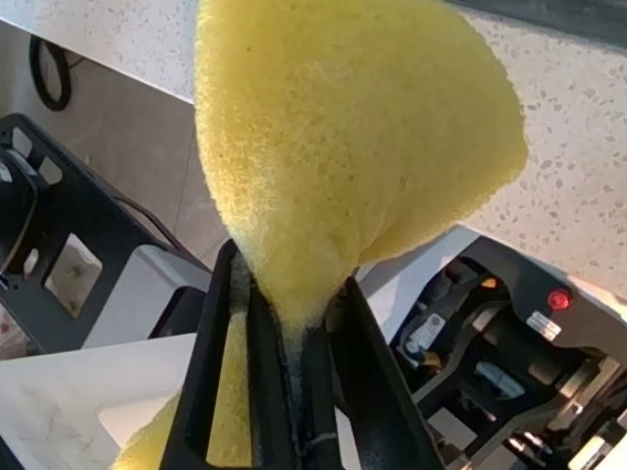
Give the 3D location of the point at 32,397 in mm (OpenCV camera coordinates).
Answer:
(-126, 72, 301)

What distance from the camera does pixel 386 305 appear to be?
3.827 ft

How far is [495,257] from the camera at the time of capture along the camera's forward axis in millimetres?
1054

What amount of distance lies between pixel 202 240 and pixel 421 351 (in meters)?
0.734

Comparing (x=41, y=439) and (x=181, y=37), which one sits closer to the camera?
(x=41, y=439)

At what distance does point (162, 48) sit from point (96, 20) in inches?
3.04

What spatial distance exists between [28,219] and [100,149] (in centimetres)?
134.6

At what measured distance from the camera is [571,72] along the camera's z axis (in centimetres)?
34.4

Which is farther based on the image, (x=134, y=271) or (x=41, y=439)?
(x=134, y=271)

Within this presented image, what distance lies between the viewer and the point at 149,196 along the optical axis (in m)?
1.801

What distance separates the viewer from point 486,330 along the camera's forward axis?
108.6 centimetres

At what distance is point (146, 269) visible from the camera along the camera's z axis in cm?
53.2

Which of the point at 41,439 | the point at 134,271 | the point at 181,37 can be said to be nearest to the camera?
the point at 41,439

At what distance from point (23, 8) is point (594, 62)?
1.479ft

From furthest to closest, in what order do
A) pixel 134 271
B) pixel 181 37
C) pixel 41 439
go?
pixel 134 271
pixel 181 37
pixel 41 439

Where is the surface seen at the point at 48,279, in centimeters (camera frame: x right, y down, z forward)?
(-23.0, 3.7, 59.1)

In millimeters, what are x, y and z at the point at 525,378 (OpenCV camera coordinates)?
(297, 206, 1059)

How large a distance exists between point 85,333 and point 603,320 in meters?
0.686

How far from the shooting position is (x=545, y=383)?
41.54 inches

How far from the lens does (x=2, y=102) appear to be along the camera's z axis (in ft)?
6.998

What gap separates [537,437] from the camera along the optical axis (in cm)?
116.7

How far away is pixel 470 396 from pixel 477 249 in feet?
0.698
